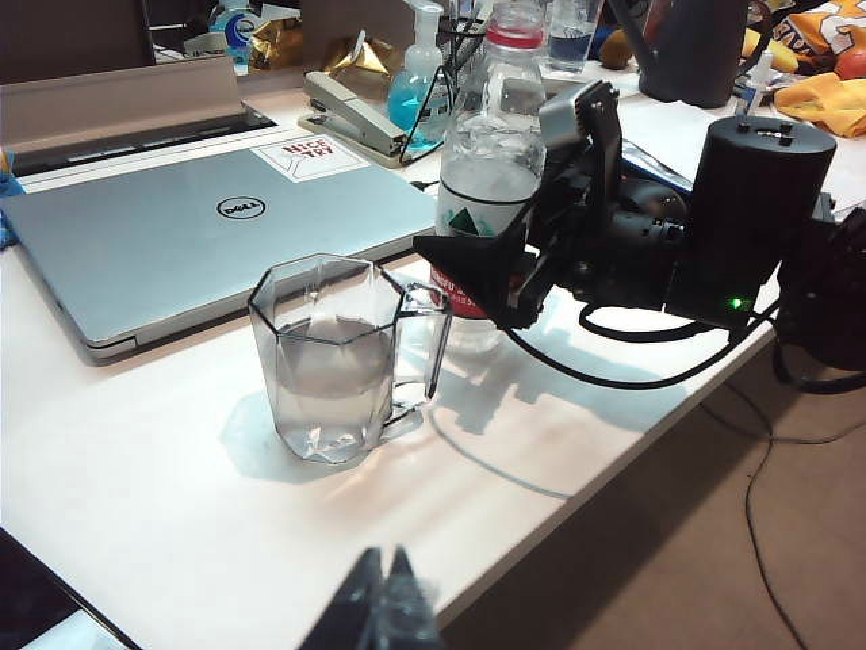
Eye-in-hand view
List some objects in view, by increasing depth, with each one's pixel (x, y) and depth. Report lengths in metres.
1. clear glass mug: [347, 348]; 0.299 m
2. silver Dell laptop: [134, 260]; 0.461 m
3. blue soap dispenser bottle: [416, 95]; 0.691 m
4. grey stapler: [348, 117]; 0.696 m
5. gold foil bag: [368, 67]; 0.735 m
6. gold foil bag: [278, 44]; 0.861 m
7. small white bottle: [751, 96]; 0.910 m
8. dark grey pitcher: [692, 57]; 0.926 m
9. orange cloth: [827, 100]; 0.972 m
10. drinking glass: [573, 23]; 0.981 m

